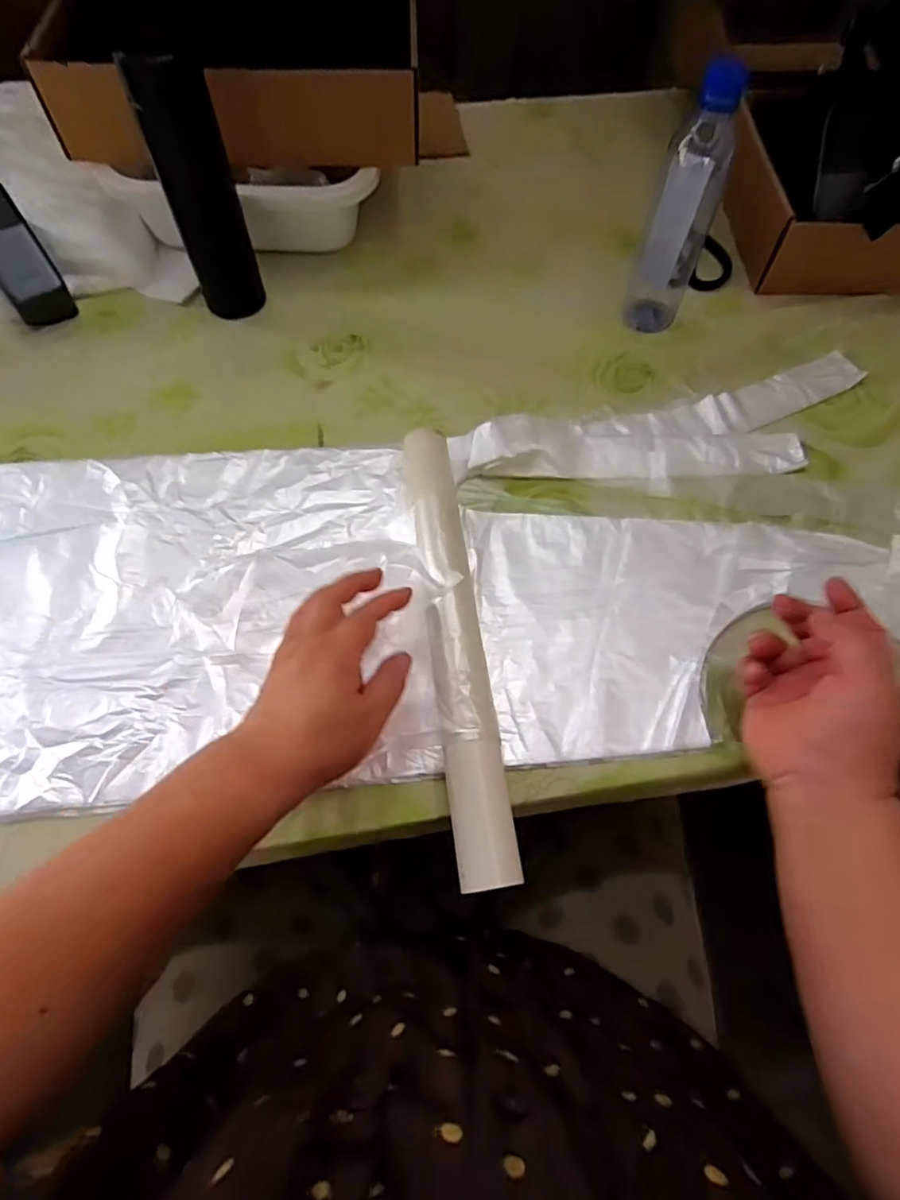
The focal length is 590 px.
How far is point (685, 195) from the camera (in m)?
0.521
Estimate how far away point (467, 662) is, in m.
0.425
